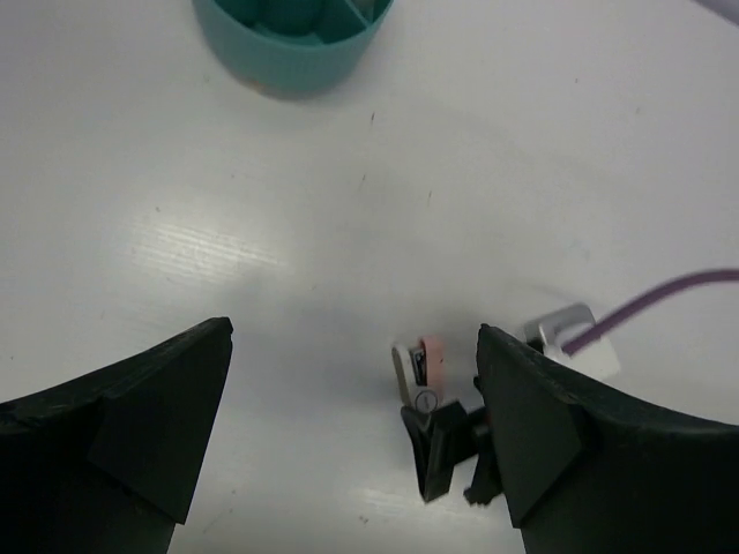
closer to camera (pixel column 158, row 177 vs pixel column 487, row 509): pixel column 158, row 177
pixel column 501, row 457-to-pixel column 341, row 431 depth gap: 27.8 cm
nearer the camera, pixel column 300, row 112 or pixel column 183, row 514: pixel column 183, row 514
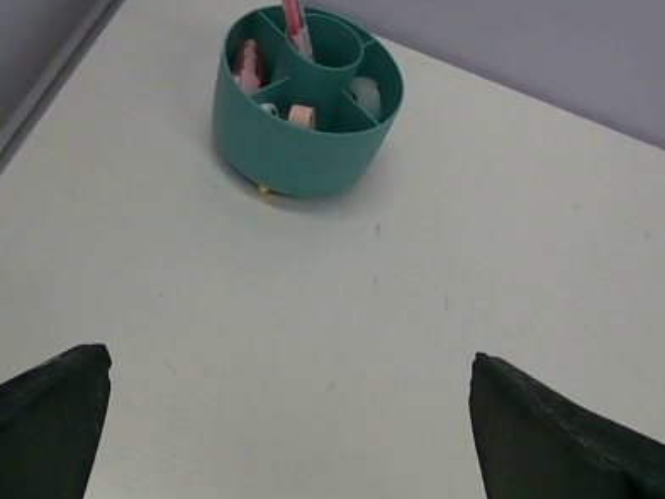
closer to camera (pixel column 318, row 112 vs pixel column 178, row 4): pixel column 318, row 112
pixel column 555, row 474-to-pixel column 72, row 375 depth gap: 3.1 cm
